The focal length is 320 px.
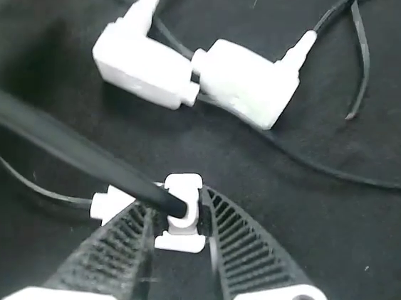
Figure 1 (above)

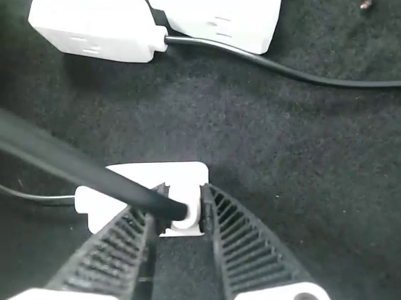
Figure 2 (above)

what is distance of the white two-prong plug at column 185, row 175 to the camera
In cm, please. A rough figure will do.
14 centimetres

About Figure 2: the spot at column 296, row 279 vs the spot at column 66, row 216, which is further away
the spot at column 66, row 216

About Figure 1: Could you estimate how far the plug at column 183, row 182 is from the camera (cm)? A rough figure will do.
13 centimetres

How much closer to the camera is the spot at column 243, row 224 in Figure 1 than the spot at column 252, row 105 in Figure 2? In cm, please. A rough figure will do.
4 centimetres

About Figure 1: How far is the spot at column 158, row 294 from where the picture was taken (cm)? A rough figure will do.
16 centimetres

